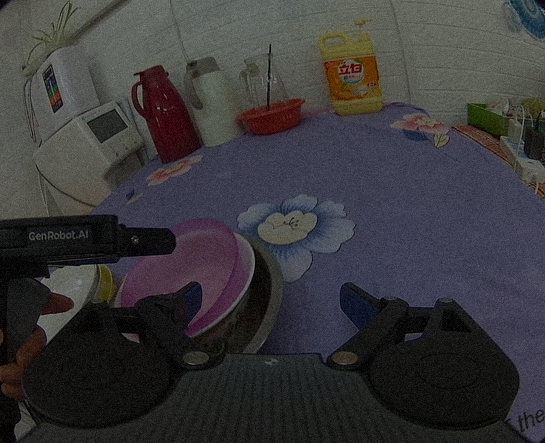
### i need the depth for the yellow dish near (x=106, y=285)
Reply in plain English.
The camera depth at the yellow dish near (x=106, y=285) is 22.2cm.

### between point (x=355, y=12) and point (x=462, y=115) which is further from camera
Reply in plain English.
Of the pair point (x=355, y=12) and point (x=462, y=115), the one farther out is point (x=462, y=115).

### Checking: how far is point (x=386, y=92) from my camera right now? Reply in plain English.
Measured from the camera, point (x=386, y=92) is 64.2cm away.

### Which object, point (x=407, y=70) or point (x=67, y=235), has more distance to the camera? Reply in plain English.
Checking point (x=407, y=70) against point (x=67, y=235), the farther from the camera turns out to be point (x=407, y=70).

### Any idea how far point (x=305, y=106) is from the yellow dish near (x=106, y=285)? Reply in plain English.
The actual distance between point (x=305, y=106) and the yellow dish near (x=106, y=285) is close to 70.0cm.

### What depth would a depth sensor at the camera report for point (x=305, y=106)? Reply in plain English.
The estimated depth of point (x=305, y=106) from the camera is 71.3cm.

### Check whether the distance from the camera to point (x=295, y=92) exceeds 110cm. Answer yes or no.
No.

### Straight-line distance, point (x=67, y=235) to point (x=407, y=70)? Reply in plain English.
Measured point to point, point (x=67, y=235) and point (x=407, y=70) are 83.7cm apart.

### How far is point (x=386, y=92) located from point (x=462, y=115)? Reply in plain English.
The 3D distance between point (x=386, y=92) and point (x=462, y=115) comes to 29.3cm.

